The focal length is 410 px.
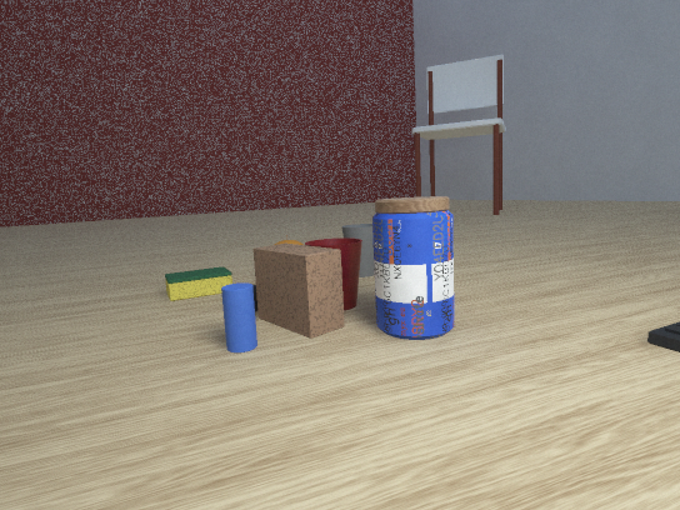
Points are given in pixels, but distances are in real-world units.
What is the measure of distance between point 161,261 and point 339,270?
0.761m

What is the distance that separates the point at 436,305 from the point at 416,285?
0.032 meters

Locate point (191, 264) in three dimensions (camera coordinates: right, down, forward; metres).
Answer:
(-0.369, 0.024, 1.024)

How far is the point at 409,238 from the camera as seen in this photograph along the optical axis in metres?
0.428

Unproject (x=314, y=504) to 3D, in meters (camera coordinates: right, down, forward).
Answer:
(-0.014, 0.133, 0.225)

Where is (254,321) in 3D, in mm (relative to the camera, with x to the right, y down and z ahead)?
(-93, 72, 447)

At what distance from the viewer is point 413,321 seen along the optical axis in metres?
0.442

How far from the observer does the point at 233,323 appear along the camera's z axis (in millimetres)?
434

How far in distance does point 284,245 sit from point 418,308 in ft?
0.664

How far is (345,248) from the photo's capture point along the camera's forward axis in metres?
0.547

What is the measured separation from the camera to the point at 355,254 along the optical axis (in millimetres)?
561

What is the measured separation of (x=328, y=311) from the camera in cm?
48.4

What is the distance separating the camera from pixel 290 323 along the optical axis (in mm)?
497

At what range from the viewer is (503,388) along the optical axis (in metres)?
0.339

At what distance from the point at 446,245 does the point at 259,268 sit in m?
0.239

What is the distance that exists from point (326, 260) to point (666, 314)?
40.5cm

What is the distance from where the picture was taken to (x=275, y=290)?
1.680 feet
